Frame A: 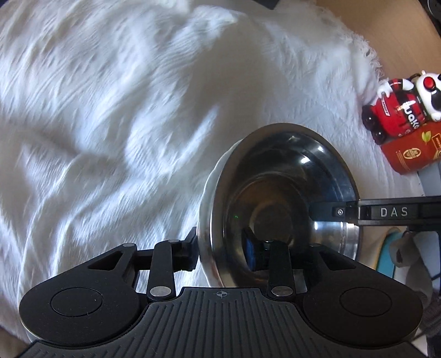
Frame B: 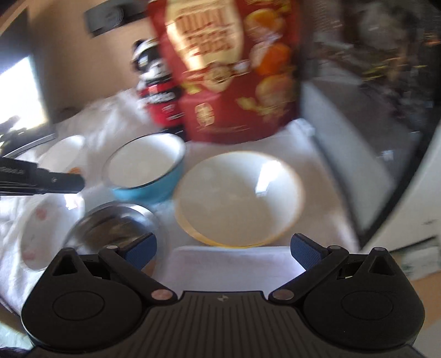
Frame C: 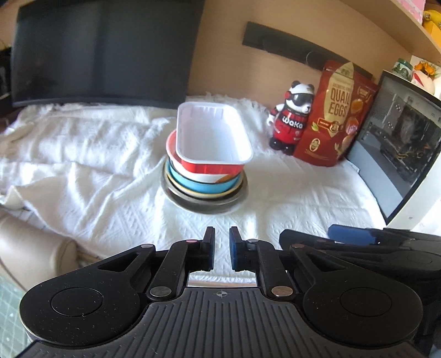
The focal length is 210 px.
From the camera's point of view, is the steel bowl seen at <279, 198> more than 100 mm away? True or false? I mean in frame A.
True.
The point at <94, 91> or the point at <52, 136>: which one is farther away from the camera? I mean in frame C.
point at <94, 91>
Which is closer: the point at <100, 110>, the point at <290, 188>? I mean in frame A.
point at <100, 110>
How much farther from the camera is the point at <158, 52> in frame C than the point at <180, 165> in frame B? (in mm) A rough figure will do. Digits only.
160
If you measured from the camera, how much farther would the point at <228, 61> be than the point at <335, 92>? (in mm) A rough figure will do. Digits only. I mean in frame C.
89
